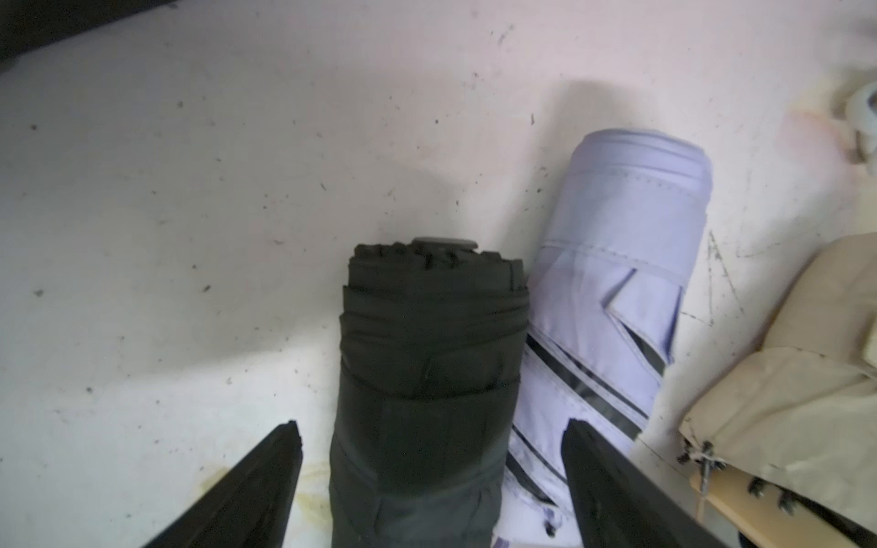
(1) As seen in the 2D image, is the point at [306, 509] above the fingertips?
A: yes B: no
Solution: B
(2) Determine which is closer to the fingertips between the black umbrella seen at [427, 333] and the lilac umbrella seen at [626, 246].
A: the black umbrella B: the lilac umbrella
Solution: A
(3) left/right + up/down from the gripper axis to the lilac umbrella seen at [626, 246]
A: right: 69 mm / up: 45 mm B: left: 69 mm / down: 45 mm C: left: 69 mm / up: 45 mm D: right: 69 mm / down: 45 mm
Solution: A
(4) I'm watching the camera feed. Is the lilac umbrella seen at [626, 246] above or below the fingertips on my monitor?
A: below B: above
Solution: B
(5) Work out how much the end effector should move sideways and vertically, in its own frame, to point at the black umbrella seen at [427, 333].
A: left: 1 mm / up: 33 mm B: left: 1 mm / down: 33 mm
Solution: A
